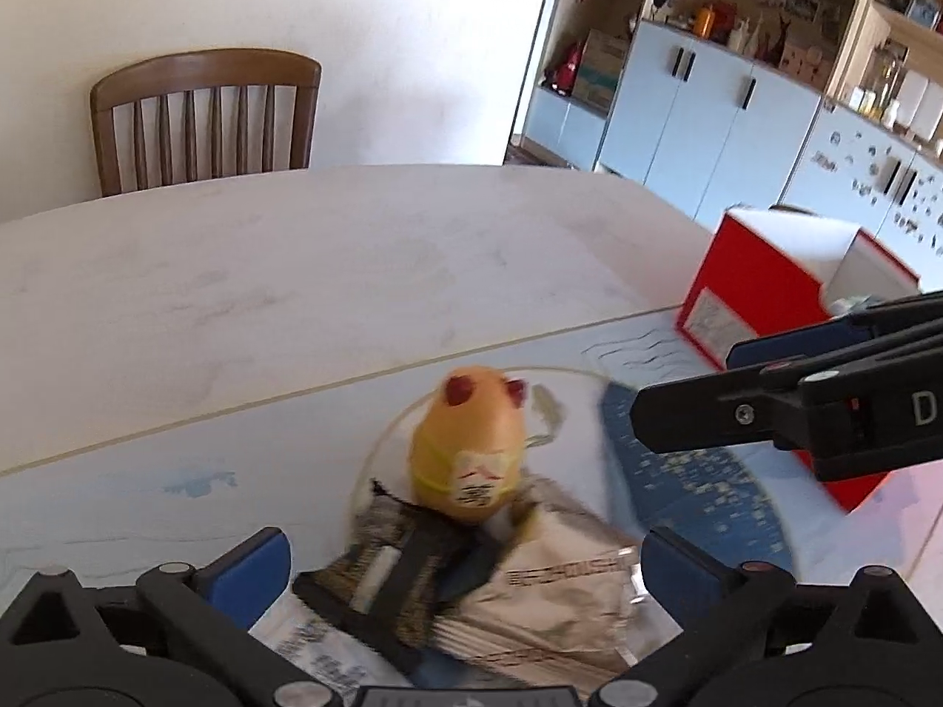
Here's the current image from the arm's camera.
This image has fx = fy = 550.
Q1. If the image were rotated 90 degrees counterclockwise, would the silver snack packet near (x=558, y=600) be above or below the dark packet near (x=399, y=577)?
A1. Above

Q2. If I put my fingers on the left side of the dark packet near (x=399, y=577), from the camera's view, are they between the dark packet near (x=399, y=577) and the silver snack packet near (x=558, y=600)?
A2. No

